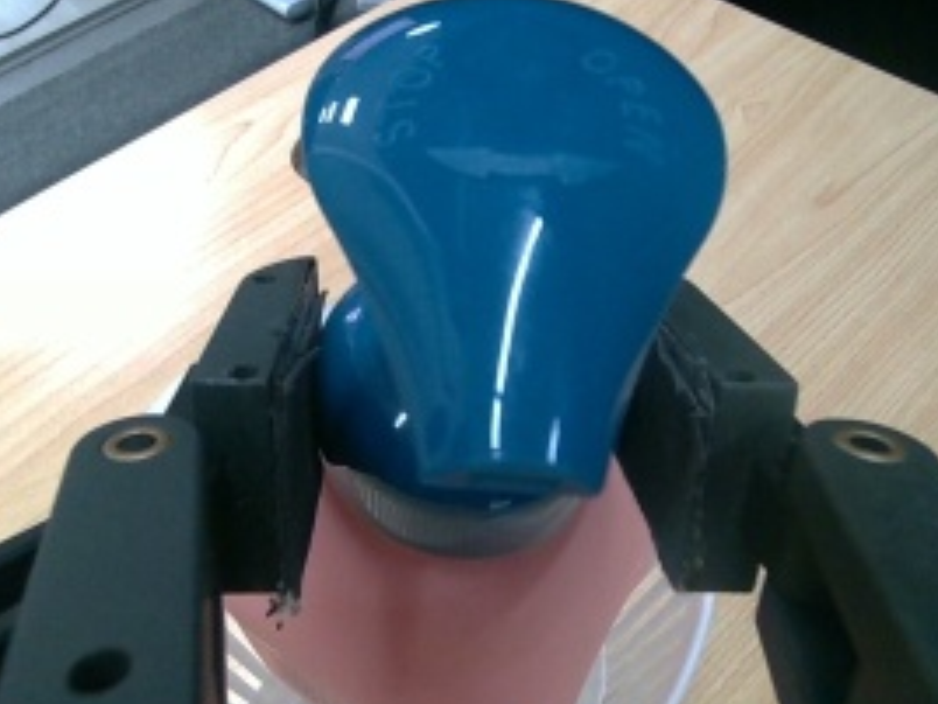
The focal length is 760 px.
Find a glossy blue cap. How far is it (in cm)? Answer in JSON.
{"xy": [519, 152], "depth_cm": 7.4}
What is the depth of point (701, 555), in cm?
8.5
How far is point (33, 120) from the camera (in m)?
1.41
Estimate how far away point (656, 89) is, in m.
0.08
